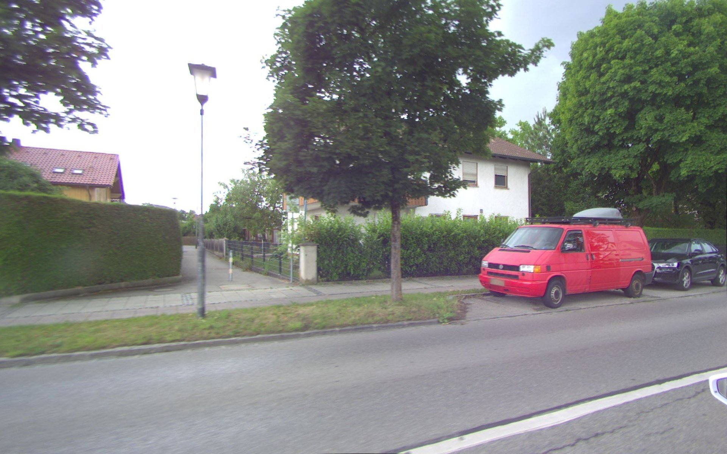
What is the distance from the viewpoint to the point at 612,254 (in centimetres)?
954

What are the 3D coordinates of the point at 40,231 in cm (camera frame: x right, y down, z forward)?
(-702, 4, 804)

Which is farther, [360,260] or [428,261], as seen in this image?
[428,261]

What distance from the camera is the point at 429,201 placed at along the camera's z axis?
61.8 ft

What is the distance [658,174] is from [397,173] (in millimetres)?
23115

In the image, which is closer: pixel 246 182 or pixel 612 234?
pixel 612 234

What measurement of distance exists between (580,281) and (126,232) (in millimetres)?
11630

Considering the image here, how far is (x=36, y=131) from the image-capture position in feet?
18.7

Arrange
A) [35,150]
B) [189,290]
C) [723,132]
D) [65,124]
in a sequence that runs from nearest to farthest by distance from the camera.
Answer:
[65,124] < [189,290] < [723,132] < [35,150]

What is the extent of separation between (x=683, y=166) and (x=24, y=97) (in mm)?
22659

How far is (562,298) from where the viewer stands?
9.10m

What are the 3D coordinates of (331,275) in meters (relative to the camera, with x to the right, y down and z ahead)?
(-1.03, 1.31, 11.20)

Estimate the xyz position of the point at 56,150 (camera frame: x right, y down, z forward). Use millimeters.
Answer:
(-23247, -5726, 27966)

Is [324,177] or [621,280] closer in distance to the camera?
[324,177]

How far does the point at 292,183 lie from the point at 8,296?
6.24 metres

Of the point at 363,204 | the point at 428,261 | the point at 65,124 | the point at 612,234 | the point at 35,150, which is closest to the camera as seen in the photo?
the point at 65,124

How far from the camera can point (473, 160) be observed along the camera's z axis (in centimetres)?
2027

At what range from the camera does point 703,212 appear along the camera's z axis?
97.5 feet

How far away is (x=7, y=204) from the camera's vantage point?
7594 mm

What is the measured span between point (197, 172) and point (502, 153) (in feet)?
55.8

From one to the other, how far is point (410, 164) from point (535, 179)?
23213 mm

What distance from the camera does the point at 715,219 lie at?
96.1 ft

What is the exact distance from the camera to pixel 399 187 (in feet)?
23.4
